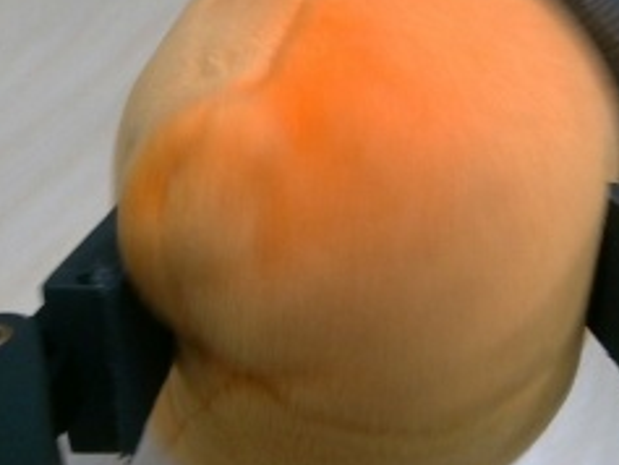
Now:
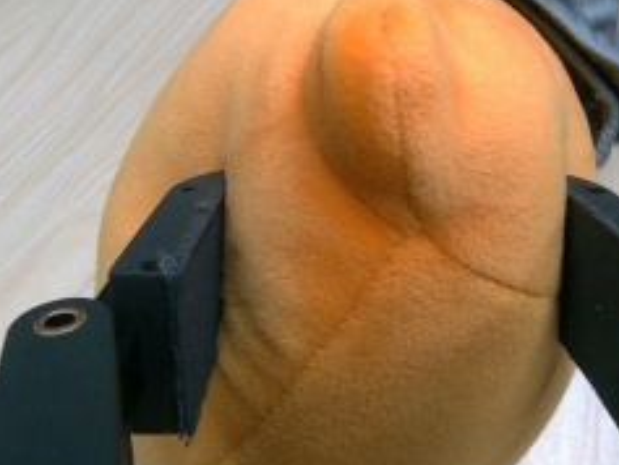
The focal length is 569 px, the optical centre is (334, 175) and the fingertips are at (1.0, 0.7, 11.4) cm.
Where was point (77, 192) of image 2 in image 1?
[97, 193]
